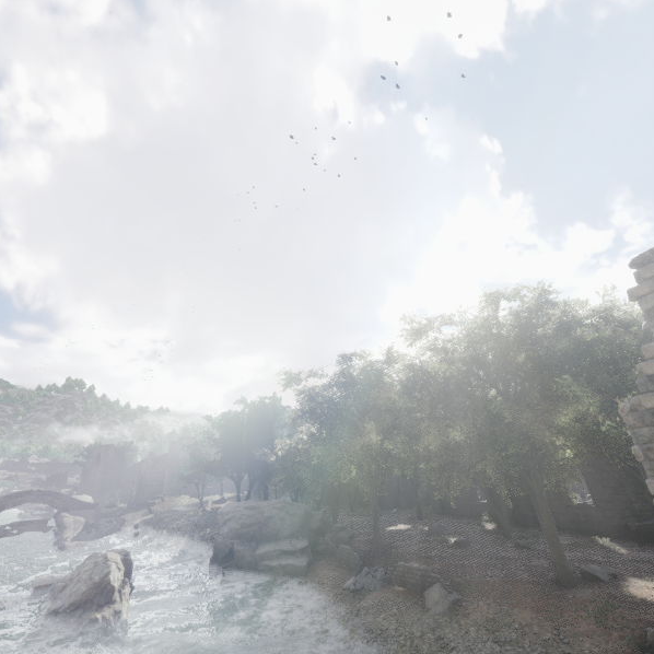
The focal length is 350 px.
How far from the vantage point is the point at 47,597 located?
739 inches

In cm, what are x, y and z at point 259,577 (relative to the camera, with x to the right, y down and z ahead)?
(-402, 1504, 2114)

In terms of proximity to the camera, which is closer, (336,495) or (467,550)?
(467,550)

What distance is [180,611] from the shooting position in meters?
19.1

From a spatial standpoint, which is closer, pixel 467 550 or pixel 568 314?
pixel 568 314

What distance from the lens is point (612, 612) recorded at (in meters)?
11.3

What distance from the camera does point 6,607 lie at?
1929 cm

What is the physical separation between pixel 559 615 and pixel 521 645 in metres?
1.98

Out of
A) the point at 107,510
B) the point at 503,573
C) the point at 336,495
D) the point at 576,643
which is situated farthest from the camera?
the point at 107,510

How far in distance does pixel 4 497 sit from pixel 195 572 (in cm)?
4027

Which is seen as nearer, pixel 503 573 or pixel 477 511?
pixel 503 573

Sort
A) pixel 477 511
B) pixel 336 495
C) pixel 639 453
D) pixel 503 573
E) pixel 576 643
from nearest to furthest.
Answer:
pixel 639 453 < pixel 576 643 < pixel 503 573 < pixel 477 511 < pixel 336 495

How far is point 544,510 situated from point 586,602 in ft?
9.87

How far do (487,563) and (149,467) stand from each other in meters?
54.1

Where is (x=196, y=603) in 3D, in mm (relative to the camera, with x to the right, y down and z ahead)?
(-7306, 15483, 19818)

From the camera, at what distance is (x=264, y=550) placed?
22.3 metres

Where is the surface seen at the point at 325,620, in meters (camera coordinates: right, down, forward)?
(-0.07, 12.60, 15.16)

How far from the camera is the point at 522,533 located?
23.3 meters

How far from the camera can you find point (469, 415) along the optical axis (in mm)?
15080

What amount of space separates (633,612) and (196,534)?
32.4 meters

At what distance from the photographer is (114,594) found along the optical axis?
16694 mm

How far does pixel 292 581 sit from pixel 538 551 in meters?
13.4

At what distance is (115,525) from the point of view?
145 ft
